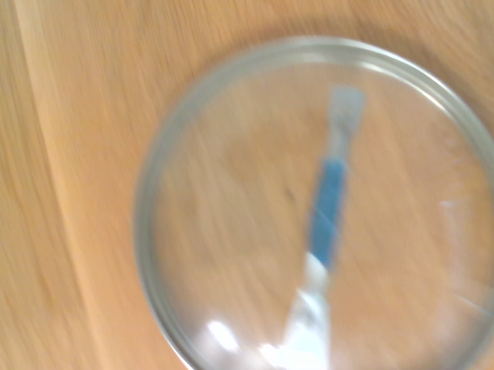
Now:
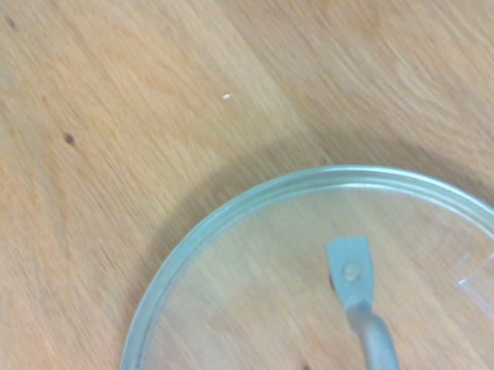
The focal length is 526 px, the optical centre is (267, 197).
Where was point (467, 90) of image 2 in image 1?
[491, 25]
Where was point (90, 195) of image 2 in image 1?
[168, 12]
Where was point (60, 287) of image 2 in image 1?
[126, 72]
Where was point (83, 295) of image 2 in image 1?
[141, 84]
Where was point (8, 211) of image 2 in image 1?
[105, 4]
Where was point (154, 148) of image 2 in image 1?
out of view
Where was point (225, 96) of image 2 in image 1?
out of view
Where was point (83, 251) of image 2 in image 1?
[150, 52]
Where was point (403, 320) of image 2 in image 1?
[372, 182]
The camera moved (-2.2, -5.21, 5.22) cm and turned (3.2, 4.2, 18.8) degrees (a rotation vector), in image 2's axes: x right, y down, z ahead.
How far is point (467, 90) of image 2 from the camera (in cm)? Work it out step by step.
In image 1: (491, 25)
Lens distortion: small
With the camera's turn undone = (491, 25) rotated by (-3.2, -4.2, -18.8) degrees = (385, 6)
Shift in y = 6 − 90 = -84 px
Pixels from centre = 6 − 197 = -191 px
Depth = (focal length × move down − pixels from centre × move ahead) ÷ shift = (526 × (-5.21) − (-191) × 5.22) ÷ (-84) = (-2740.46 − (-997.02)) ÷ (-84) = -1743.44 ÷ (-84) = 20.8 cm
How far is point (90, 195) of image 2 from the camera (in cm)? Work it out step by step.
In image 1: (168, 12)
Lens distortion: small
With the camera's turn undone = (168, 12) rotated by (-3.2, -4.2, -18.8) degrees = (80, 88)
Shift in y = 88 − 195 = -107 px
Pixels from centre = 88 − 197 = -109 px
Depth = (focal length × move down − pixels from centre × move ahead) ÷ shift = (526 × (-5.21) − (-109) × 5.22) ÷ (-107) = (-2740.46 − (-568.98)) ÷ (-107) = -2171.48 ÷ (-107) = 20.3 cm
